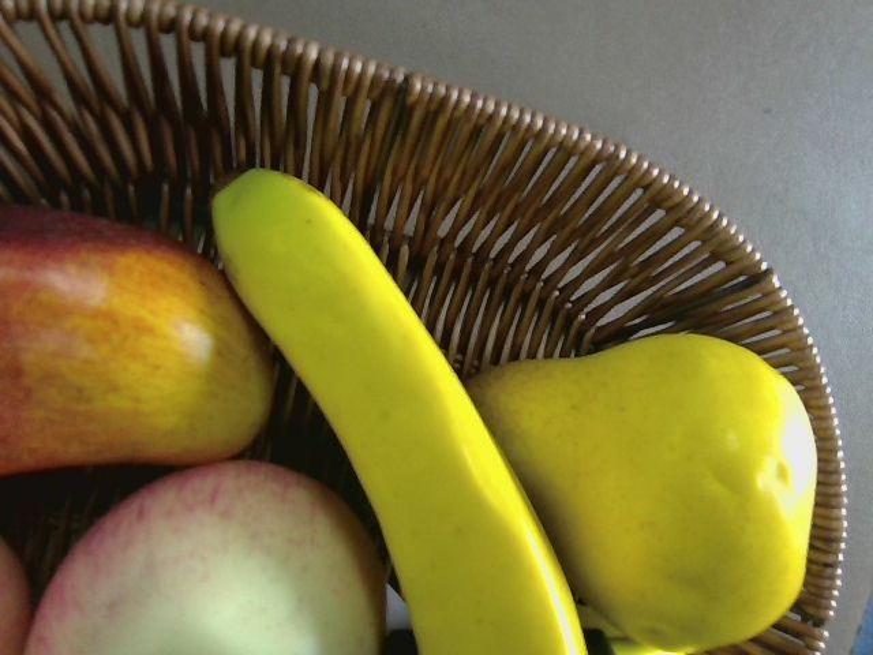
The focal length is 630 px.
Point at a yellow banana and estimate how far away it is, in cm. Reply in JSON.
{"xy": [486, 592], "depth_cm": 11.3}
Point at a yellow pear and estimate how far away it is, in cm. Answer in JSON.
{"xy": [659, 450], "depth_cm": 13.4}
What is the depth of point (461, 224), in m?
0.174
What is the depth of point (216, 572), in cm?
11.7
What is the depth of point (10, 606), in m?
0.132
